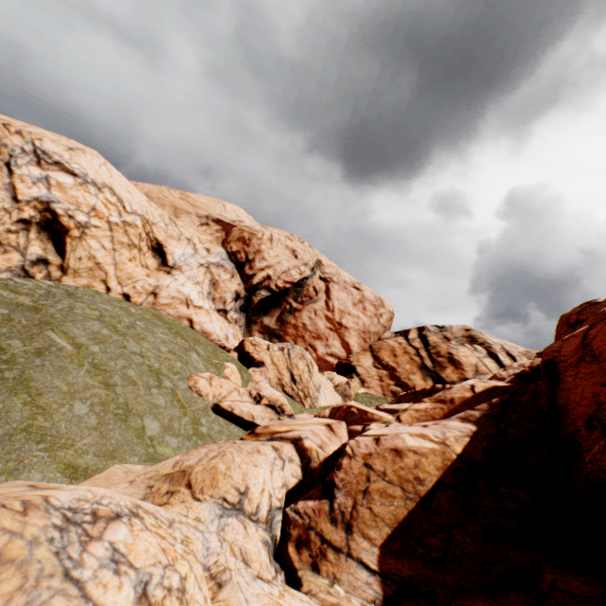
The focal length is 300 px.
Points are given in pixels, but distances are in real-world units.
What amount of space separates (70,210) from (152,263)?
29.2 ft

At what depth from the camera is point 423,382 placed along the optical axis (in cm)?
3638

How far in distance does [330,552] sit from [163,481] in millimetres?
6141

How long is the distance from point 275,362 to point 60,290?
1729 cm

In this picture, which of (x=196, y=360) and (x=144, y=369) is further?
(x=196, y=360)

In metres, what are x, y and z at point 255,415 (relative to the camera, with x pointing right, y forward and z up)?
(-3.01, 19.09, -7.07)

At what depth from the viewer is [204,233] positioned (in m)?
39.5

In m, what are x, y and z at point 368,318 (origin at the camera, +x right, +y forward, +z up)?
(9.75, 44.91, -2.32)

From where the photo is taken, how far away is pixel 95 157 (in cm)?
2802

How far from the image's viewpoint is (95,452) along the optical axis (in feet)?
38.8

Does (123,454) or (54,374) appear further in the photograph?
(54,374)

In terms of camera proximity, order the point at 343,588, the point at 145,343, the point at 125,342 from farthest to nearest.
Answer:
the point at 145,343, the point at 125,342, the point at 343,588

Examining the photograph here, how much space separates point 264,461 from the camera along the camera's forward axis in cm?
1246

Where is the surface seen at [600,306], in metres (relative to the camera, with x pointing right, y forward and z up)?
(16.29, 16.58, -0.18)

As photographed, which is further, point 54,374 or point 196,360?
point 196,360

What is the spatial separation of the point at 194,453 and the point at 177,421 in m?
2.64

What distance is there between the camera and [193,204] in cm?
4481

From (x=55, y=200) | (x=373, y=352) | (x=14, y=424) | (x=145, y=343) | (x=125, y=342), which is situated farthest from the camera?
(x=373, y=352)

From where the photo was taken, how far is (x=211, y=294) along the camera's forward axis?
115 feet

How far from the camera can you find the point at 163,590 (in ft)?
14.1

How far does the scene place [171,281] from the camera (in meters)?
30.8

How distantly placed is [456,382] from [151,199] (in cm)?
4689

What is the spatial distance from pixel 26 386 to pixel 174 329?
43.2 feet
